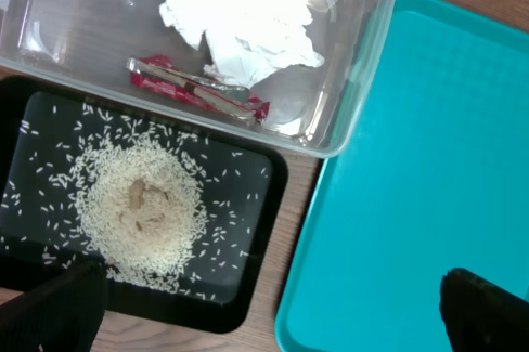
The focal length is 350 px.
- How far must you still advance to be level with the black tray at [3, 264] in millimeters? Roughly is fine.
- Approximately 190mm.
- how far sideways is the teal tray at [453, 185] from the tool tip
In millimeters, please. Roughly is fine.
- That's 201mm right.
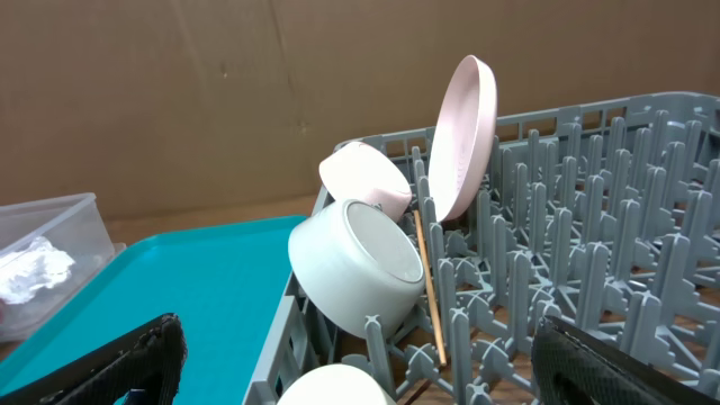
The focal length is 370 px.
- How far must you still advance to be level with the large teal tray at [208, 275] in millimeters? Roughly is fine.
- Approximately 319mm.
- how far sideways is the grey dish rack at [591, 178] from the tool tip
In millimeters, please. Roughly is fine.
- That's 228mm right.
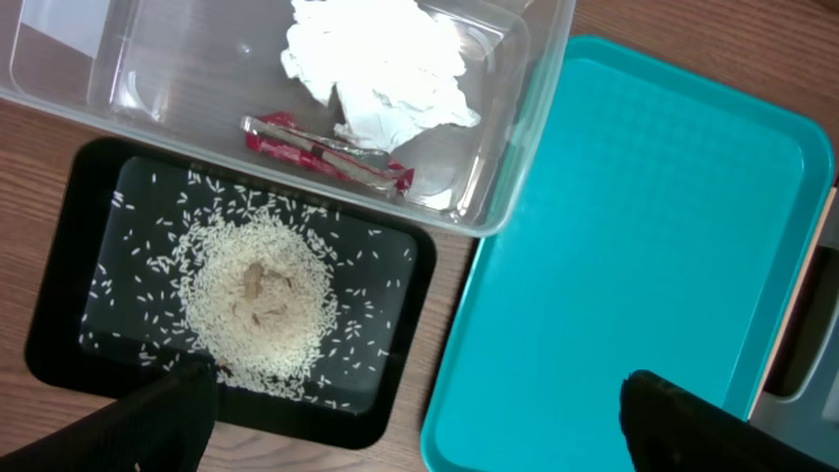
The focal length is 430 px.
- How far must you still advance to be level with the teal tray at [636, 270] in millimeters? Roughly is fine.
- Approximately 270mm.
- how far sideways is the black tray at [88, 365] from the tool tip
In millimeters, please. Roughly is fine.
- That's 270mm left.
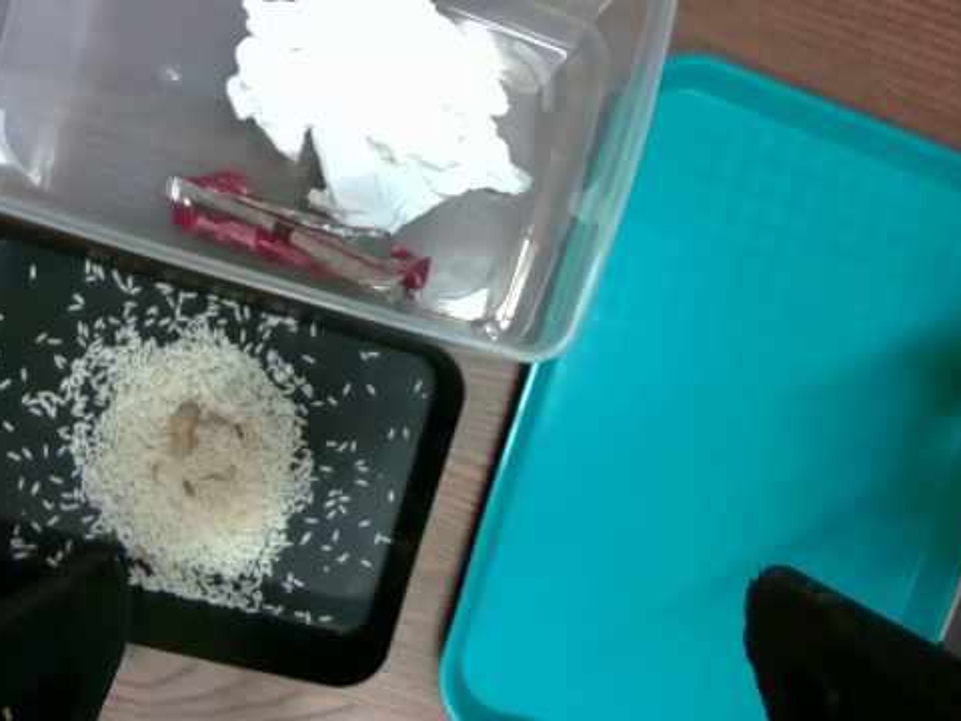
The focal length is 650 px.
- How far must you still advance to be level with the teal tray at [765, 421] in millimeters? Roughly is fine.
- Approximately 268mm.
- how far sideways is the teal tray from the tool tip
In millimeters, please. Roughly is fine.
- That's 198mm right.
